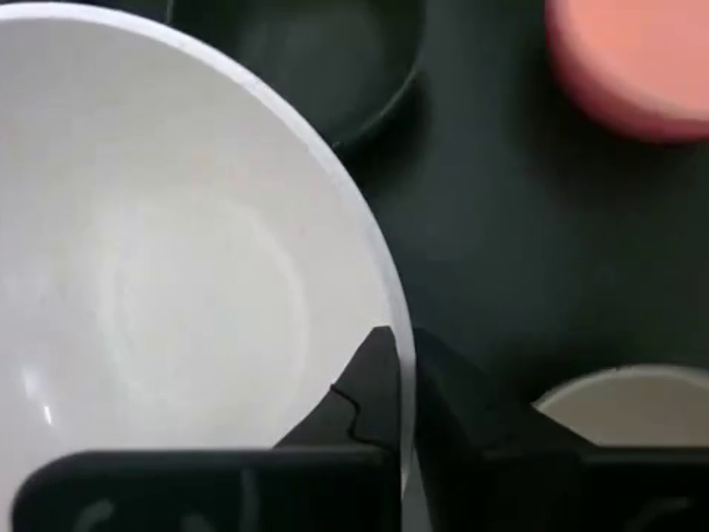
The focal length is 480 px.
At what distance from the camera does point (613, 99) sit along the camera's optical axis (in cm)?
23.9

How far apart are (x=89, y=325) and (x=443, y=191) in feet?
0.77

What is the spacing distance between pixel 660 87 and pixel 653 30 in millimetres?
31

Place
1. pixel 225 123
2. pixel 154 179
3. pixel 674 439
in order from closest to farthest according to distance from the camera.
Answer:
pixel 225 123
pixel 154 179
pixel 674 439

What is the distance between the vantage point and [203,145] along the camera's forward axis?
0.13 meters

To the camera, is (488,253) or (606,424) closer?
(606,424)

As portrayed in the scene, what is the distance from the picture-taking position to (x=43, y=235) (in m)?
0.14

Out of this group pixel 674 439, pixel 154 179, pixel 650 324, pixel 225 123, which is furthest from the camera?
pixel 650 324

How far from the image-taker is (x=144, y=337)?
0.15m

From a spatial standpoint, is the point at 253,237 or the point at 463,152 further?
the point at 463,152

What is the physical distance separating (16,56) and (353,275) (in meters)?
0.09

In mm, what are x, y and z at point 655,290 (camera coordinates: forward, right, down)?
(294, 188, 15)

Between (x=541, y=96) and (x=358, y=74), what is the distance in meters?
0.12

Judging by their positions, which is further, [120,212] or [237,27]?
[237,27]

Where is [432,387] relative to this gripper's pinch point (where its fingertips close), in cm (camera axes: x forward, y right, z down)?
(-3.2, 0.1, 0.0)

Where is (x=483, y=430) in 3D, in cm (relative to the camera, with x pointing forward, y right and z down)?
(6.2, 1.7, 2.1)

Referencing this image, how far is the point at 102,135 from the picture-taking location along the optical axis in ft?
0.43

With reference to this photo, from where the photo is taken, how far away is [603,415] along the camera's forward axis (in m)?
0.25

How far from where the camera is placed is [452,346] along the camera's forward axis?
31.3 cm

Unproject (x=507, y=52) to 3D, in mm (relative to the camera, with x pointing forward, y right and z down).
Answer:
(323, 104, -145)

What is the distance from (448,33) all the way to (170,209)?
265 millimetres

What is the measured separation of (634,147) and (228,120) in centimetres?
28.5

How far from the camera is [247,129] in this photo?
114 millimetres

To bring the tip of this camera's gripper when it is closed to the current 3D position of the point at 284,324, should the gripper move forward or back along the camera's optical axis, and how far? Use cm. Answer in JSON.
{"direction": "forward", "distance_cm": 3.4}

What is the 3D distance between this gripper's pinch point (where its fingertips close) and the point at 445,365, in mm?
26

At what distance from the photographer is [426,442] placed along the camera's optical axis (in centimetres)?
8.4

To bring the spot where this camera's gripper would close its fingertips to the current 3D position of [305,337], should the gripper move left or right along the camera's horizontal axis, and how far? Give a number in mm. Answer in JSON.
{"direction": "left", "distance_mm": 26}
